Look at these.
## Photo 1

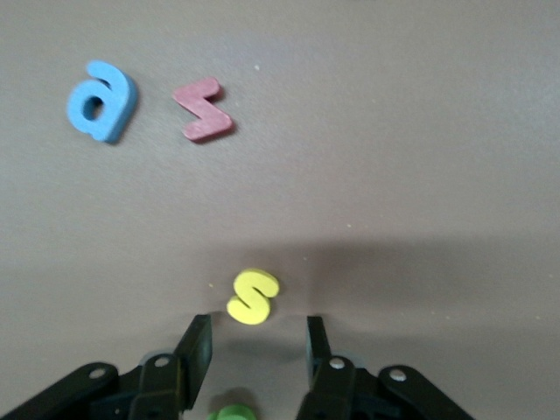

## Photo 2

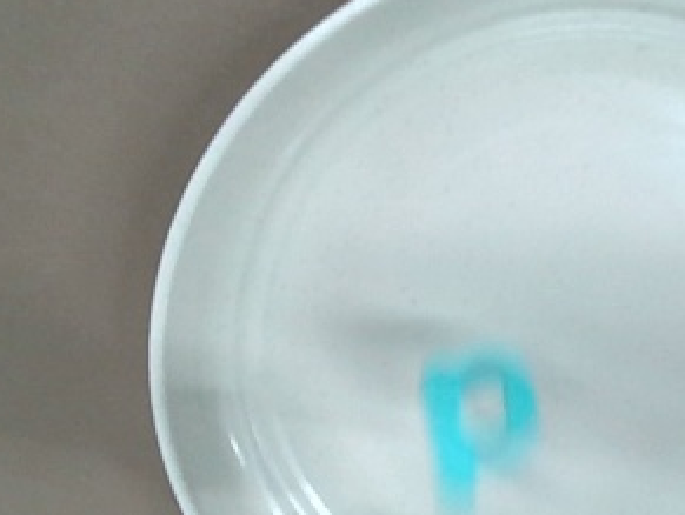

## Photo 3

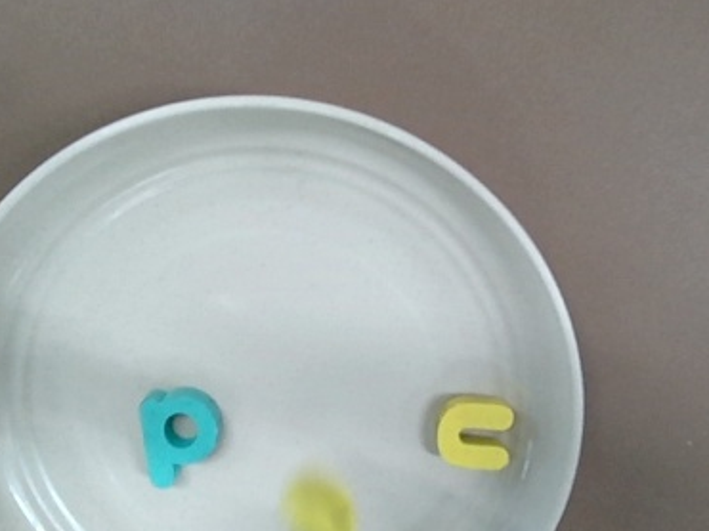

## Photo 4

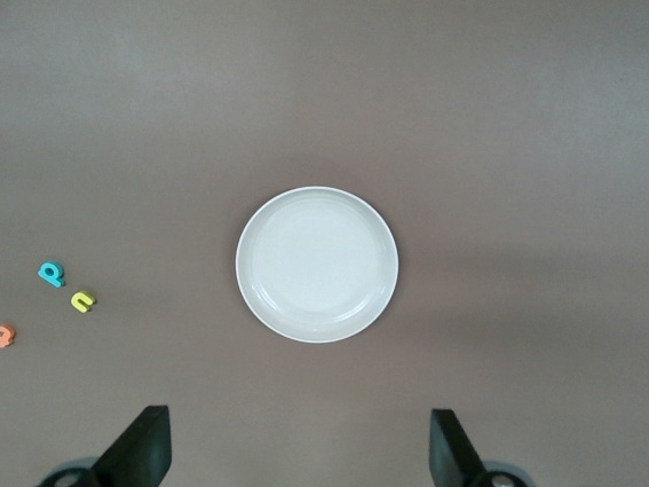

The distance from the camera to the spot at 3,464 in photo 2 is 249 millimetres.
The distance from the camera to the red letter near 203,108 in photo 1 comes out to 155 millimetres.
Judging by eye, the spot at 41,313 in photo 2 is 237 millimetres from the camera.
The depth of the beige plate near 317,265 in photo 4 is 563 millimetres.
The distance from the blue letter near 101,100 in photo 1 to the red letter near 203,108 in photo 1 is 52 millimetres.
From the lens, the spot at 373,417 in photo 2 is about 228 millimetres away.
